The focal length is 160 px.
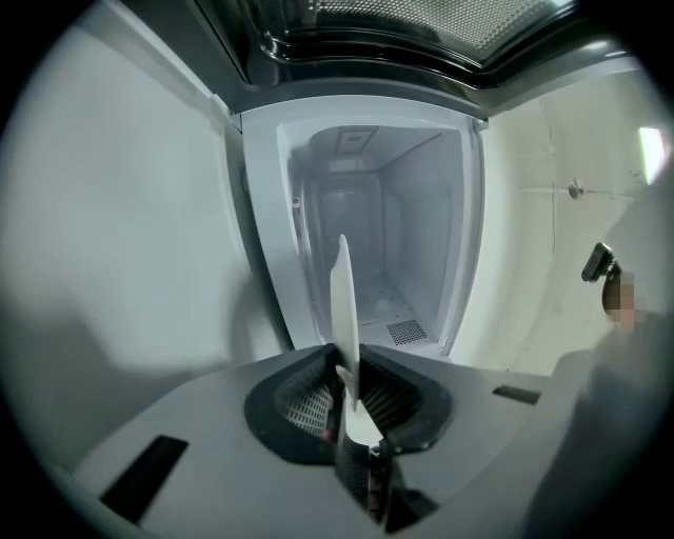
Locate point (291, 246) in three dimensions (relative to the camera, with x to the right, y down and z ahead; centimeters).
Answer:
(-4.3, -2.0, 13.8)

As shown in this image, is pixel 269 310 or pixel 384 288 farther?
pixel 384 288

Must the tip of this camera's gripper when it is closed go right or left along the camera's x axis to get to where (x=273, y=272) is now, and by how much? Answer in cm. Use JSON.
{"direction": "left", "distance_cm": 7.0}

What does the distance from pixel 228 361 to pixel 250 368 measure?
0.132 feet

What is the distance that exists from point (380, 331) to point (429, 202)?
8.44 inches

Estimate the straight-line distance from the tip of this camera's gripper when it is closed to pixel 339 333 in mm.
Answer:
15

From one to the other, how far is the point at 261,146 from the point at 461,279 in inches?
9.94

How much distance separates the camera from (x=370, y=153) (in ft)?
0.860

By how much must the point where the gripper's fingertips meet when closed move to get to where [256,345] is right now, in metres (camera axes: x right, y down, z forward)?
(-0.086, 0.020, 0.023)

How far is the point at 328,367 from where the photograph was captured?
9.5cm

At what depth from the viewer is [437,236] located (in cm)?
19.4

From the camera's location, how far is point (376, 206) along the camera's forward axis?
37.9 cm

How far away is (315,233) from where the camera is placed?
0.374 meters

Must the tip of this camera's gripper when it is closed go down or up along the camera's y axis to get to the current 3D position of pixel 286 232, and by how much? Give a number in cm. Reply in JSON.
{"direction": "up", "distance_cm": 8.6}

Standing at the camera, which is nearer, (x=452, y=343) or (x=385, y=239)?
(x=452, y=343)

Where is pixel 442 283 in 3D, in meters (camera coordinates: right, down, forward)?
(0.141, 0.020, 0.194)

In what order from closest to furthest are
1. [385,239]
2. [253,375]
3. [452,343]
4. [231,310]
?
[253,375]
[231,310]
[452,343]
[385,239]

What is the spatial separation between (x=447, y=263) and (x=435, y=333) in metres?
0.112

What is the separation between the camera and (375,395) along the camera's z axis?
8.0 cm

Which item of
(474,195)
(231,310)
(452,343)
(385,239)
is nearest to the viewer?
(231,310)

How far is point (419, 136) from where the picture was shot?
0.475 feet

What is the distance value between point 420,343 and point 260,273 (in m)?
0.243

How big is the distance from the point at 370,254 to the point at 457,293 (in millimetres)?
264

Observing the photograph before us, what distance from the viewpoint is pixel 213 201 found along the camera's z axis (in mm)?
94

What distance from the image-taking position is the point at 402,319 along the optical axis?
27.0 centimetres

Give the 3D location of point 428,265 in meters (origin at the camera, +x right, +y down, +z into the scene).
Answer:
(0.139, -0.005, 0.230)

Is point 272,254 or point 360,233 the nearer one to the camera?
point 272,254
